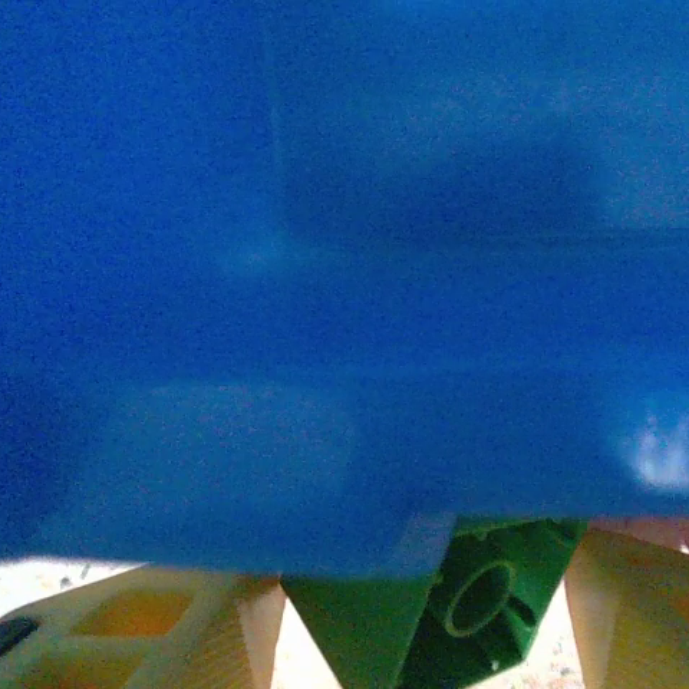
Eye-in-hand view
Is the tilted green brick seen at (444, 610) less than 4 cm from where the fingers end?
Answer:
yes
